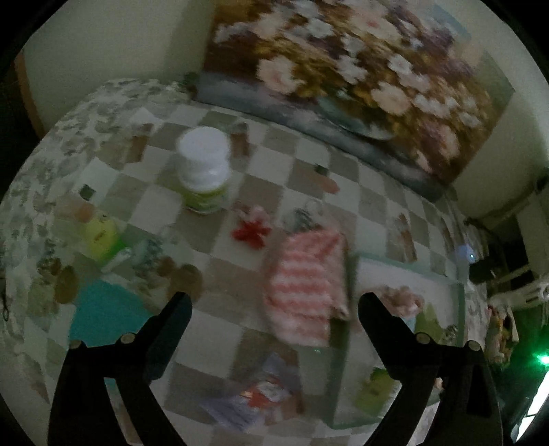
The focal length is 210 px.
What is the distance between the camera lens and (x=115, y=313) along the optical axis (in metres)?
0.115

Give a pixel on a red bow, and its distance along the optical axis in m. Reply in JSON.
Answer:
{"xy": [252, 232], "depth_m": 0.247}

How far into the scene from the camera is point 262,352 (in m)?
0.211

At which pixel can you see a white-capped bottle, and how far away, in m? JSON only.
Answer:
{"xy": [204, 172], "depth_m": 0.188}

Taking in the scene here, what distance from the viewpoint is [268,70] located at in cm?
28.7

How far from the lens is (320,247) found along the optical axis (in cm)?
26.8

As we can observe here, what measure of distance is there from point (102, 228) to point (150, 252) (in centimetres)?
7.2

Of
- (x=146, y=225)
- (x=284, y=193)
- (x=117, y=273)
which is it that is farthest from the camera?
(x=284, y=193)

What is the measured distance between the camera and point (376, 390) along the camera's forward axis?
18.6 centimetres

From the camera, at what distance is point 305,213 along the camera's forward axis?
295 millimetres

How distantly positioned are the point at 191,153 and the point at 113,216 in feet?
0.526

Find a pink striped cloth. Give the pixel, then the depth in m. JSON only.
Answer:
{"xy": [305, 281], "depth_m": 0.225}

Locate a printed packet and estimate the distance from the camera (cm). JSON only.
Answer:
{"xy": [261, 395], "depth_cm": 17.5}

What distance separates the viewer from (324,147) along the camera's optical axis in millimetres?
366

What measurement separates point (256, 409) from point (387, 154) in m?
0.470

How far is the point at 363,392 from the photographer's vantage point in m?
0.201

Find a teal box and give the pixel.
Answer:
[100,316]

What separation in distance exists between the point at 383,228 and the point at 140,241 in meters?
0.364

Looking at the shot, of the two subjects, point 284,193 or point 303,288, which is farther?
point 284,193

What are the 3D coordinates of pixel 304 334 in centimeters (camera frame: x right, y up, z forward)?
(3.4, -10.7, 21.0)

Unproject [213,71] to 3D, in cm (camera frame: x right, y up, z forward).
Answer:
(-11.4, 31.2, 29.8)

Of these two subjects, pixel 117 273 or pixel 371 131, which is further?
pixel 371 131
